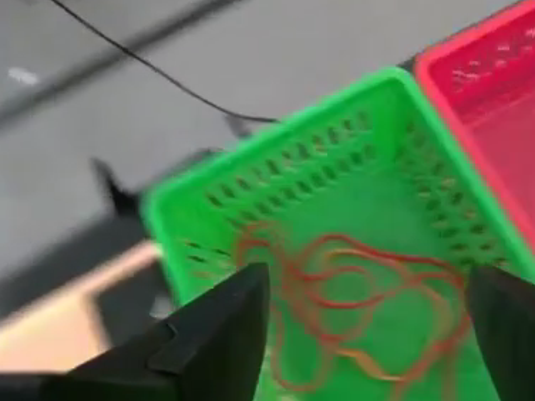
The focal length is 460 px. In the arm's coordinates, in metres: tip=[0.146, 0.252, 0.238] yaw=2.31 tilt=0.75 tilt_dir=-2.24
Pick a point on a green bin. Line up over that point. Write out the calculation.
Green bin: at (202, 202)
Going straight down, the gripper lands at: (388, 338)
Gap right in the image ≈ -0.071 m
Gap up in the image ≈ 0.050 m
Image right, in the arm's axes = (cos(yaw), sin(yaw)) = (cos(2.31), sin(2.31)) = (-0.674, 0.739)
Image up, in the arm's axes = (-sin(yaw), cos(yaw)) = (-0.739, -0.674)
Move = gap right × image right + gap up × image up = -0.071 × (-0.674, 0.739) + 0.050 × (-0.739, -0.674) = (0.011, -0.086) m
Goal = tip + move = (0.146, 0.252) + (0.011, -0.086) = (0.157, 0.166) m
Distance to move = √(0.011² + (-0.086)²) = 0.087 m
Lined up to begin with (within 0.02 m)? 0.087 ≥ 0.02, so no
